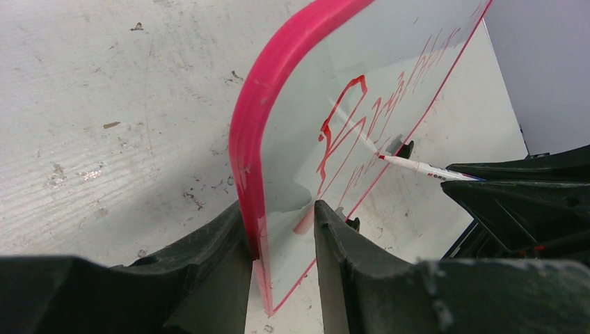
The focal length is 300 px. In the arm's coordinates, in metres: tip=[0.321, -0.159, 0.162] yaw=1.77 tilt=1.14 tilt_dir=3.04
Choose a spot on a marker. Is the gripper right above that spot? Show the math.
Marker: pixel (443, 174)
Going straight down, the gripper lands at: (283, 205)
Offset right in the picture: about 0.163 m
Offset up in the picture: about 0.031 m
Picture right, in the arm's axes = (cos(yaw), sin(yaw)) = (cos(1.77), sin(1.77)) = (-0.198, 0.980)
Picture up, in the arm's axes = (-sin(yaw), cos(yaw)) = (-0.980, -0.198)
Move = offset right * picture right + offset up * picture up = 0.163 * (-0.198, 0.980) + 0.031 * (-0.980, -0.198) = (-0.063, 0.154) m
New position = tip + move = (0.321, -0.159) + (-0.063, 0.154) = (0.258, -0.005) m
Distance to move = sqrt((-0.063)^2 + 0.154^2) = 0.166 m
Lined up (within 0.02 m)? 0.166 >= 0.02, so no
